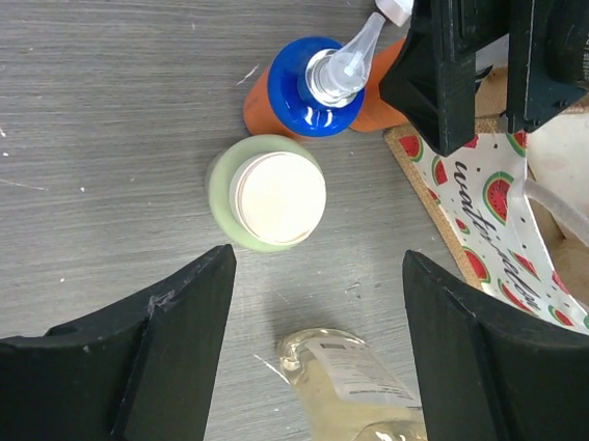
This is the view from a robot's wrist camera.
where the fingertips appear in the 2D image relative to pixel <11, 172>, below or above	Below.
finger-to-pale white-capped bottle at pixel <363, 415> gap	6.0 inches.
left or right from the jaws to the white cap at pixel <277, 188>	Left.
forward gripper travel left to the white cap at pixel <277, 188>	2.1 inches.
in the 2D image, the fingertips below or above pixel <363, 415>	Above.
